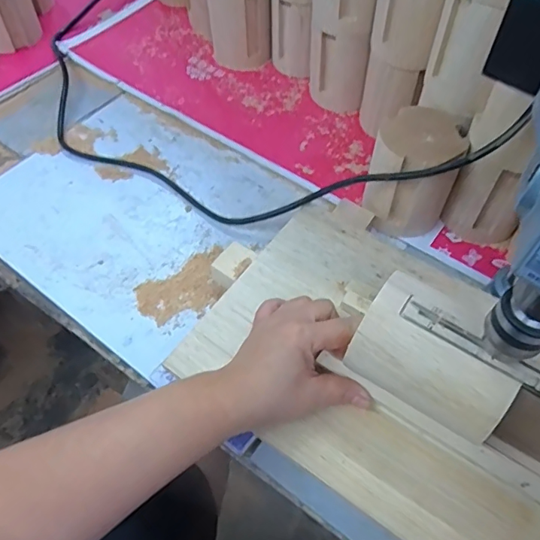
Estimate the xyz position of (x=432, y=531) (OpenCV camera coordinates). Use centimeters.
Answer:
(10.8, 17.3, 33.1)

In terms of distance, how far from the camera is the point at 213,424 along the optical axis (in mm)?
320

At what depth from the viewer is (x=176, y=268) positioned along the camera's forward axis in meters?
0.48

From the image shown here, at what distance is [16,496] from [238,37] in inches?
22.30

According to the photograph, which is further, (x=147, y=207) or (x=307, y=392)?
(x=147, y=207)

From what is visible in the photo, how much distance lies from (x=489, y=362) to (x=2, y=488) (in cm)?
28.6

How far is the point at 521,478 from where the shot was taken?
0.33m

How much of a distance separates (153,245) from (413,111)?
0.28 m

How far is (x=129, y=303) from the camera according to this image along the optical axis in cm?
46.4

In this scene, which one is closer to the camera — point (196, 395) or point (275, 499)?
point (196, 395)

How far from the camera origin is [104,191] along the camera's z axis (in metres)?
0.54

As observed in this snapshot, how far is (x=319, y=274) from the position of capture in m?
0.45

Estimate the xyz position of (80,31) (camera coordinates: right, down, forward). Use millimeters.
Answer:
(-272, -341, 717)

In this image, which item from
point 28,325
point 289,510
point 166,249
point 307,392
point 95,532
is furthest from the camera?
point 28,325

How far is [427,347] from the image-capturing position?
313 millimetres

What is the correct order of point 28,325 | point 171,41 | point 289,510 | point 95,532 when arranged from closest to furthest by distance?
point 95,532 < point 171,41 < point 289,510 < point 28,325

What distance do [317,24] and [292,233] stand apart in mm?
254

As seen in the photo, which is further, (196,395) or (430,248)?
(430,248)

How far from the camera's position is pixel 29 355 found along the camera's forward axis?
1.18 metres

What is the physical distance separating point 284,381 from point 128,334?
0.571ft

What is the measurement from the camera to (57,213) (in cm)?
52.6

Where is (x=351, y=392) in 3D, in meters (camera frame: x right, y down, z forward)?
(0.059, 0.089, 0.363)

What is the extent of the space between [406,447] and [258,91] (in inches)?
18.45
